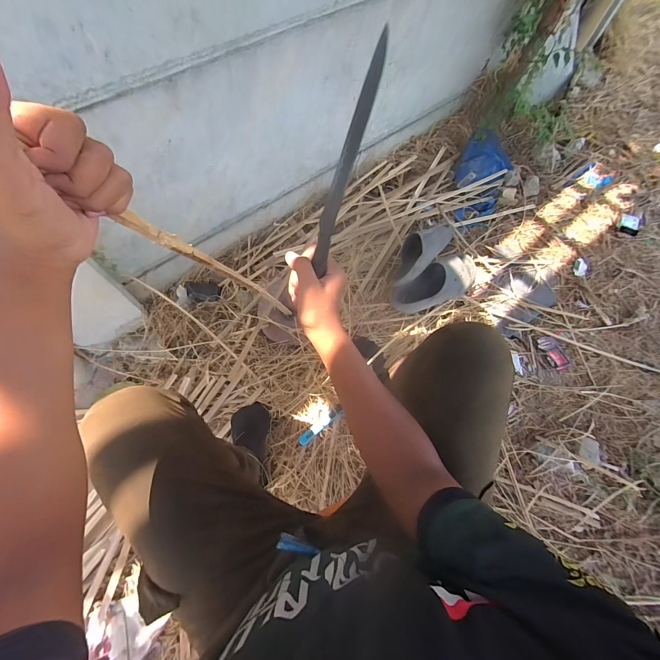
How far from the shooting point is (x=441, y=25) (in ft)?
2.920

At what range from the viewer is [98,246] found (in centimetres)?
76.9

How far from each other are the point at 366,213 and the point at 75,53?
0.806 m

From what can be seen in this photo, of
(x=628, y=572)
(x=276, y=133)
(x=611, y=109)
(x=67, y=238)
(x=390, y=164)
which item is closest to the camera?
(x=67, y=238)

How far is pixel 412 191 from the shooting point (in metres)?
1.128

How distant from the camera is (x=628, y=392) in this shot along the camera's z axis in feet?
2.724

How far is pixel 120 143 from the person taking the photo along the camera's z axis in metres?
0.615

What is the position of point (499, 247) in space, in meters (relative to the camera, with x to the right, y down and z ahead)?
(0.579, -0.282, 1.059)

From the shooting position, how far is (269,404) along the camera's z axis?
0.842 meters

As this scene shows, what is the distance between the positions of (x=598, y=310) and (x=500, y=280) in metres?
0.290

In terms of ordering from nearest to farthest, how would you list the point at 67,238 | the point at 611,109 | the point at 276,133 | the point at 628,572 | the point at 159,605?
the point at 67,238, the point at 159,605, the point at 628,572, the point at 276,133, the point at 611,109

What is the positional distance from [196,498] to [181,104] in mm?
736

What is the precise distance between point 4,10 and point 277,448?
2.876 ft

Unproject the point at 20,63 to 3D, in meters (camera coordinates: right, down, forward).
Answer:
(-0.463, -0.400, 0.465)

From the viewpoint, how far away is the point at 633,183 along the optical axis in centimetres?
114.1

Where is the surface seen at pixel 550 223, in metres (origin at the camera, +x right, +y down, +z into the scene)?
(0.769, -0.371, 1.081)

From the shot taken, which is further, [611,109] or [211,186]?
[611,109]

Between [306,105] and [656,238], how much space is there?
1188 mm

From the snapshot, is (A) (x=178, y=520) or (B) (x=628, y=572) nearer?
(A) (x=178, y=520)

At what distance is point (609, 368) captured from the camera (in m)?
0.863

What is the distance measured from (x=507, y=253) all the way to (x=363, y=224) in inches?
19.47

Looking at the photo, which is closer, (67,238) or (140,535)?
(67,238)

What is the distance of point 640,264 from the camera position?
985 millimetres
